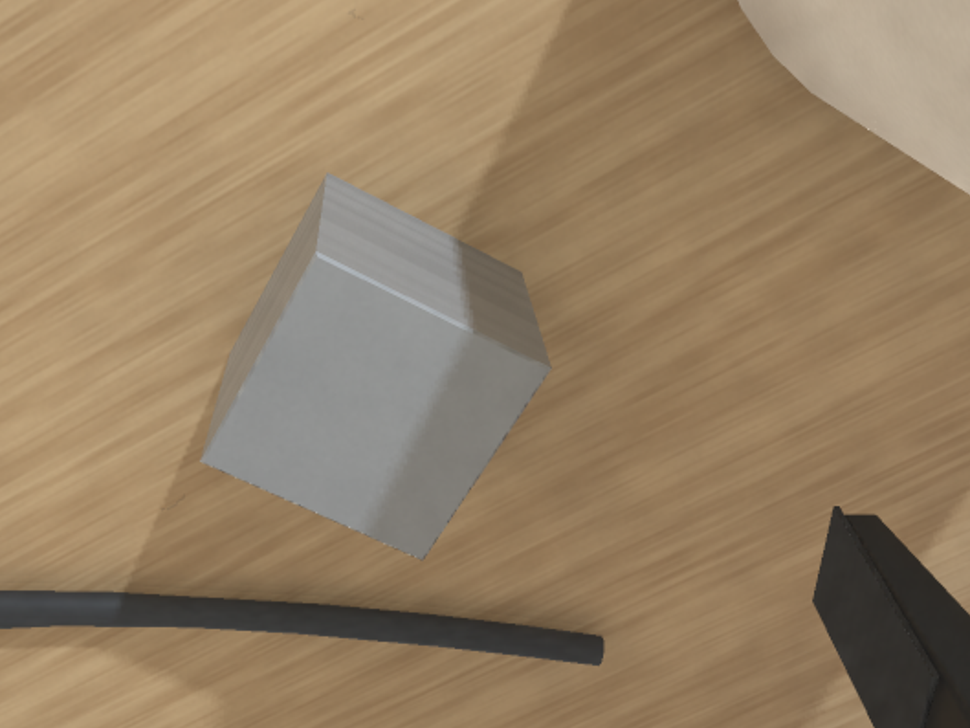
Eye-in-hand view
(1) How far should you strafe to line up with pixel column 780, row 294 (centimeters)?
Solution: 5.2 centimeters right.
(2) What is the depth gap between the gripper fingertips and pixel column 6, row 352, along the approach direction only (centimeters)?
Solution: Pixel column 6, row 352: 3.2 centimeters.
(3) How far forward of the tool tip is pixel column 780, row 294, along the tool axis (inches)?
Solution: Estimated 1.3 inches.
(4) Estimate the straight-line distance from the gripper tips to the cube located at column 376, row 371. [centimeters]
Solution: roughly 2.1 centimeters
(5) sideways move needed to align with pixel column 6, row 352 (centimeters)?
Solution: That's 5.3 centimeters left.
